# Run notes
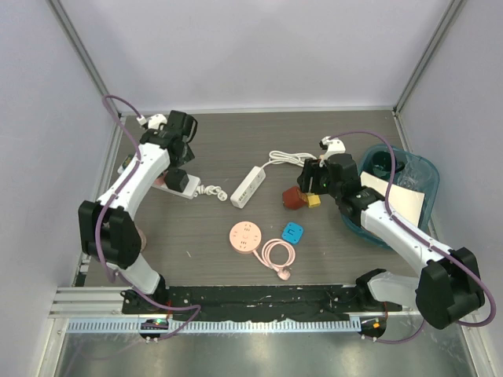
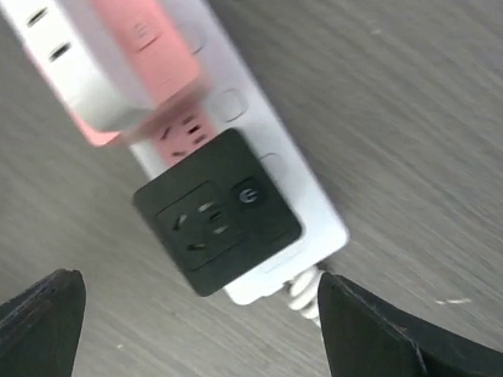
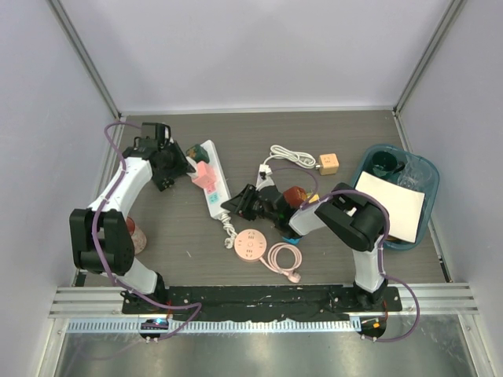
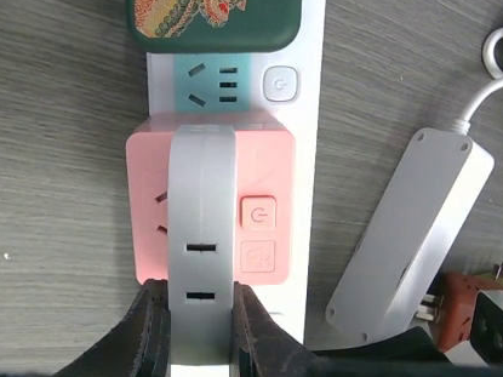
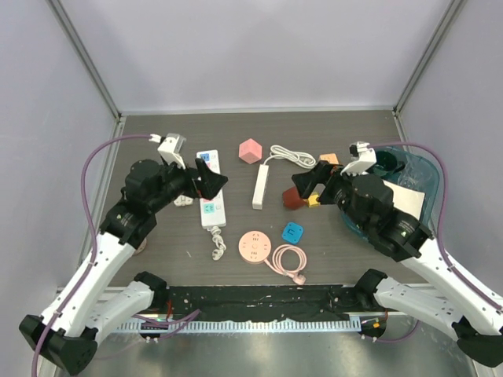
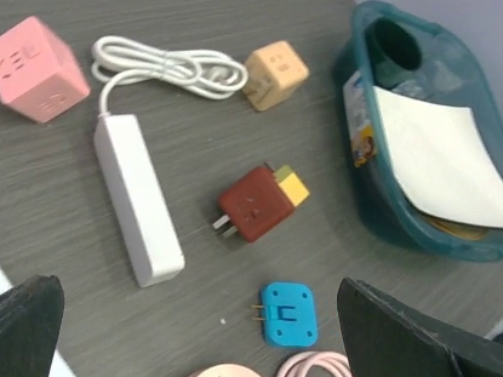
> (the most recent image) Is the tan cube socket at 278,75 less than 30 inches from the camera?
yep
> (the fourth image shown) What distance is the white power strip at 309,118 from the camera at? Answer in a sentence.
From where the picture was taken, the white power strip at 309,118 is about 8.0 inches away.
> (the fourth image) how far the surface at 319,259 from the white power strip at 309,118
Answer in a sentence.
From the surface at 319,259 to the white power strip at 309,118 it is 6.7 inches.
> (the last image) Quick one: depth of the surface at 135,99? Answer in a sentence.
Measured from the camera, the surface at 135,99 is 20.4 inches away.
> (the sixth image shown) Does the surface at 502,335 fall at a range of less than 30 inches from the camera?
yep
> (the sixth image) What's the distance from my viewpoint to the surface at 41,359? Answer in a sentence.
As far as I can tell, the surface at 41,359 is 4.9 inches from the camera.
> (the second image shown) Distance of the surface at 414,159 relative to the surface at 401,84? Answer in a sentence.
The actual distance between the surface at 401,84 and the surface at 414,159 is close to 1.8 inches.
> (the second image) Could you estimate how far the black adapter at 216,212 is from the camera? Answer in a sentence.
As far as I can tell, the black adapter at 216,212 is 8.4 inches from the camera.
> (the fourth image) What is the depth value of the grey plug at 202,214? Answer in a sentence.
From the lens, the grey plug at 202,214 is about 4.6 inches away.
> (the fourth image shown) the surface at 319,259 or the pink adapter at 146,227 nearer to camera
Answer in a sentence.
Looking at the surface at 319,259 and the pink adapter at 146,227, the camera sits closer to the pink adapter at 146,227.
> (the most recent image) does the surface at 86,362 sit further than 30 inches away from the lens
nope
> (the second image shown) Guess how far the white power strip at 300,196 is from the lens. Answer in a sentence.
Measured from the camera, the white power strip at 300,196 is 10.8 inches away.
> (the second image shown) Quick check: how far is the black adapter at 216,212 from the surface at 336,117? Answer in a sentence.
The distance from the black adapter at 216,212 to the surface at 336,117 is 4.9 inches.
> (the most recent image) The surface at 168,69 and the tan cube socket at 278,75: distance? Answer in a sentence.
Measured in 3D, the distance from the surface at 168,69 to the tan cube socket at 278,75 is 5.0 inches.
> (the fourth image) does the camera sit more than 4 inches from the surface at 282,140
yep
